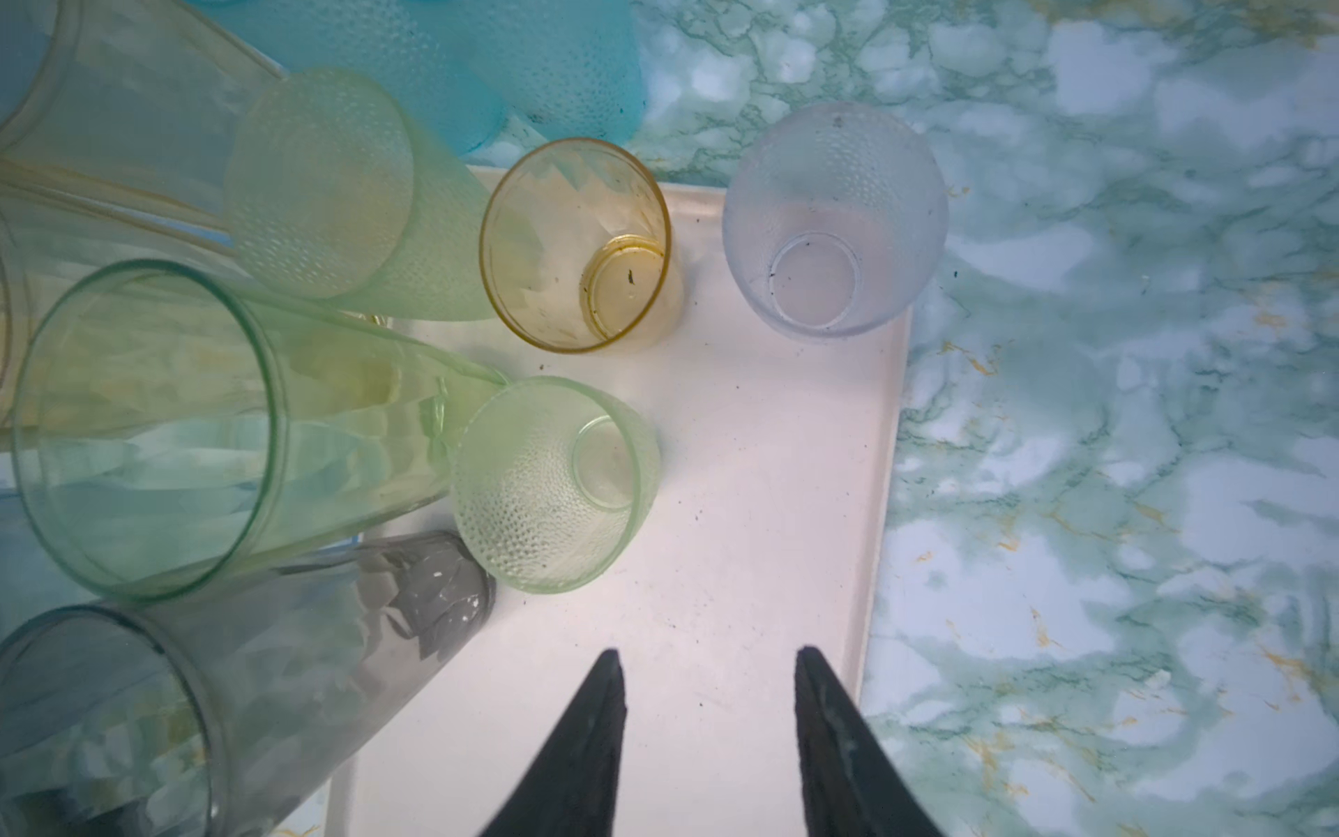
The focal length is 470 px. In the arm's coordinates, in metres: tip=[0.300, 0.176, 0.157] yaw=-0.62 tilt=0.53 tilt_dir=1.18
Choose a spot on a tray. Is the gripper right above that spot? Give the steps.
Tray: pixel (741, 577)
Going straight down, the gripper lands at: (736, 528)
Offset right in the picture ≈ 0.002 m
Offset up in the picture ≈ -0.023 m
Picture right, in the arm's axes = (cos(yaw), sin(yaw)) = (cos(-0.62), sin(-0.62)) = (0.814, -0.581)
Picture up, in the arm's axes = (-sin(yaw), cos(yaw)) = (0.581, 0.814)
Move = offset right * picture right + offset up * picture up = 0.002 * (0.814, -0.581) + (-0.023) * (0.581, 0.814) = (-0.012, -0.020) m
Goal = tip + move = (0.300, 0.176) + (-0.012, -0.020) = (0.288, 0.156) m
Length of the move = sqrt((-0.012)^2 + (-0.020)^2) = 0.023 m
Lined up (within 0.02 m)? 0.023 >= 0.02, so no
